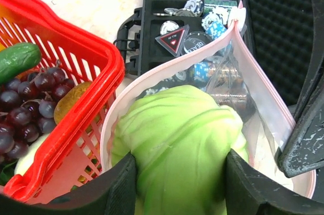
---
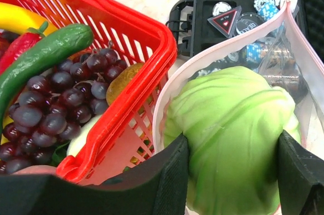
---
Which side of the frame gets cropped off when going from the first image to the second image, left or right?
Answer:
right
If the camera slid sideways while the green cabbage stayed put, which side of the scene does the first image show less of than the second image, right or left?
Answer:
left
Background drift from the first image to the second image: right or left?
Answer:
right
